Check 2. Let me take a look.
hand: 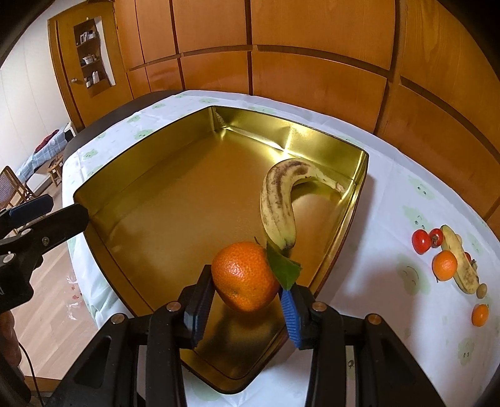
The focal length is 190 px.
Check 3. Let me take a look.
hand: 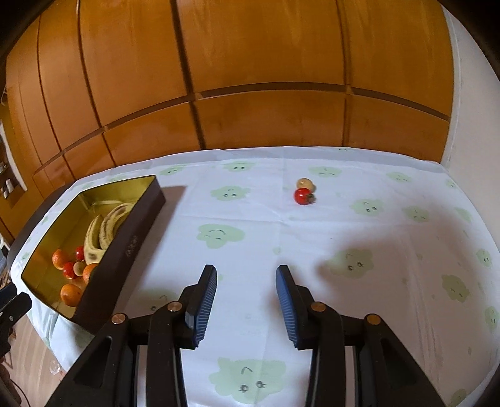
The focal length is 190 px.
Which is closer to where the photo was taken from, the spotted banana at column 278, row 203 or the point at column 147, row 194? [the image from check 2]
The spotted banana at column 278, row 203.

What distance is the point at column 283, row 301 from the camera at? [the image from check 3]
9.7 cm.

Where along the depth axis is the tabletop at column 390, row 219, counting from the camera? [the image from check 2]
20.2 cm.

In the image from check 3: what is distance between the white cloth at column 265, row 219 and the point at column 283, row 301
18.9 cm.

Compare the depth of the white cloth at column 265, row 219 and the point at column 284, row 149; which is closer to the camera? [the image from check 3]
The white cloth at column 265, row 219.

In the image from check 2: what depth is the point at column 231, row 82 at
51.0 cm.

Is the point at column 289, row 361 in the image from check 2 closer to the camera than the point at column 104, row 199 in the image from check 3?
Yes.

